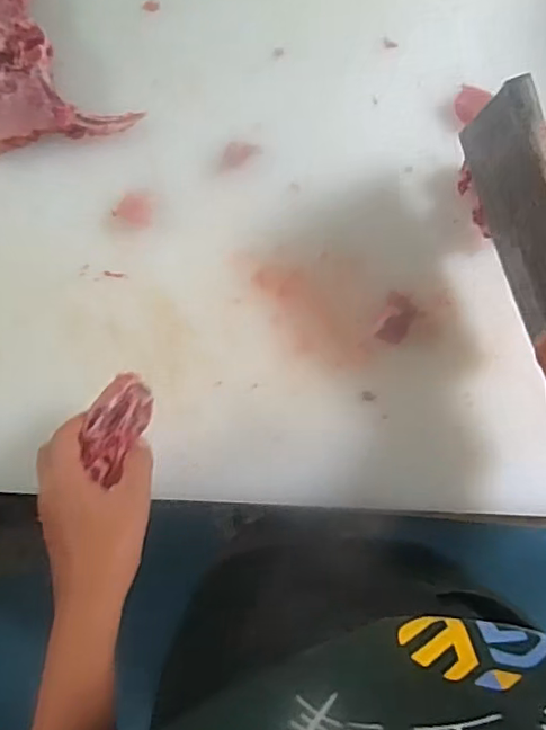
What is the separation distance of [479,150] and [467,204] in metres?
0.073

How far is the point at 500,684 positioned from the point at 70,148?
0.552 m

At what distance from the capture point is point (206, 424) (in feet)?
1.915

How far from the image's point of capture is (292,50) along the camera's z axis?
61.4cm

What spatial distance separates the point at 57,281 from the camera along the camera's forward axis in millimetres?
595

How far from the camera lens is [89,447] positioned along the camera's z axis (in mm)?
503

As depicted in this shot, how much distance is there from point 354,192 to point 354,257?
0.208ft

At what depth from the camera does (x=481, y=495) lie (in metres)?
0.568

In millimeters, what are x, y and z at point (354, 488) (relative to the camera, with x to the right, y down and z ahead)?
(73, 111, 582)

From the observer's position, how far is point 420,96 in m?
0.618

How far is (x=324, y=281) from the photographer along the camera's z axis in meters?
0.613

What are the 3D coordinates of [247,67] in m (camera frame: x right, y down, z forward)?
(-0.025, -0.290, 0.614)

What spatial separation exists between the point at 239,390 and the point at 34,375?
0.634 ft

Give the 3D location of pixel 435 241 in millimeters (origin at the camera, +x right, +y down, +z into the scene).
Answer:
(153, -117, 606)

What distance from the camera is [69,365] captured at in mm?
595

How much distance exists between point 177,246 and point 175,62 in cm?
18.1

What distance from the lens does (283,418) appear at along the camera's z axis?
596mm

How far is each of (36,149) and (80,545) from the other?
0.374 meters
